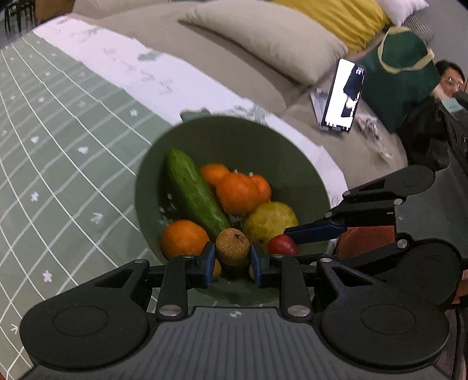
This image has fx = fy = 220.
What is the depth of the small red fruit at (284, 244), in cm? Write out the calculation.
Physical size ≈ 2.4 cm
Edges: (268, 242), (296, 246)
Apparent size = √((296 - 268)² + (246 - 242)²) = 28 px
Distance = focal length · physical size / apparent size = 220 · 2.4 / 28 = 18.9 cm
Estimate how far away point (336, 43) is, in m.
0.543
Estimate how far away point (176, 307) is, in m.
0.061
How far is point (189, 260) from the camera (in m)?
0.110
